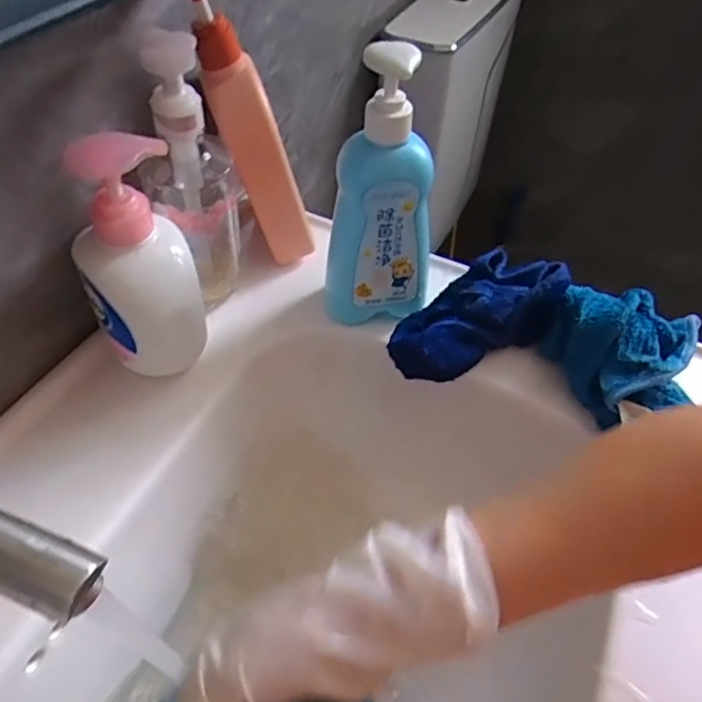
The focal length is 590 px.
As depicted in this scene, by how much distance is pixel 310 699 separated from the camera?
0.252 meters

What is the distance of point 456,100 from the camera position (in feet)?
3.271

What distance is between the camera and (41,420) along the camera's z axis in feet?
1.432

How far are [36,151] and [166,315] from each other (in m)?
0.130

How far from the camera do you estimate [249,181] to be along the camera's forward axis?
0.467 meters

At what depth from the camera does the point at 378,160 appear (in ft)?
1.290

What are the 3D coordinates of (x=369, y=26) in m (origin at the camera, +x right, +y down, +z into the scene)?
(0.023, -0.400, 0.724)

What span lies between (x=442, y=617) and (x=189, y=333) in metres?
0.255

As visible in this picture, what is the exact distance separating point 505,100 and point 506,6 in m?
0.260

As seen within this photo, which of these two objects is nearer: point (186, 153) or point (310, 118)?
point (186, 153)

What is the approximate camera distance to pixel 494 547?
0.276m

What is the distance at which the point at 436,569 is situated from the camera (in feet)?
0.845

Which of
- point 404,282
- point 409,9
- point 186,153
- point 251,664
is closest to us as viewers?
point 251,664

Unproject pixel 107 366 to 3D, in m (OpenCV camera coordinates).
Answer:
(-0.191, 0.013, 0.460)

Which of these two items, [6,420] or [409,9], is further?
[409,9]

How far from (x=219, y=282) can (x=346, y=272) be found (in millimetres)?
116

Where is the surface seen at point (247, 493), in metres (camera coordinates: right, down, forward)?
(-0.088, 0.120, 0.496)

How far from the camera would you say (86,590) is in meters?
0.248

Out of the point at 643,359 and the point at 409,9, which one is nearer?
the point at 643,359

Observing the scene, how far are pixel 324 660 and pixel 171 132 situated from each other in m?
0.328

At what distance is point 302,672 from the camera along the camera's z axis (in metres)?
0.247

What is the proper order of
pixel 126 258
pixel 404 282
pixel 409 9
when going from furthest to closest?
1. pixel 409 9
2. pixel 404 282
3. pixel 126 258

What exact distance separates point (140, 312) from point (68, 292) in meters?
0.078
